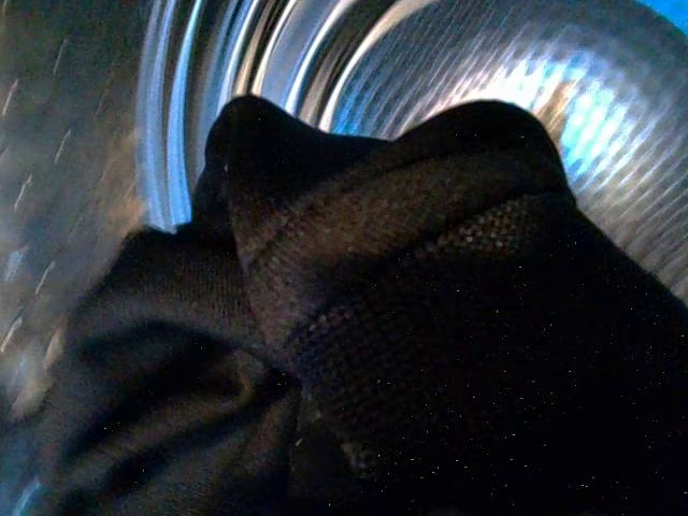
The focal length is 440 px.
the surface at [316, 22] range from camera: 38 centimetres.
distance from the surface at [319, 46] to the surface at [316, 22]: 2 centimetres.
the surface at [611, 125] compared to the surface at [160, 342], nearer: The surface at [160, 342].
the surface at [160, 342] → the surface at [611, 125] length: 38 centimetres.
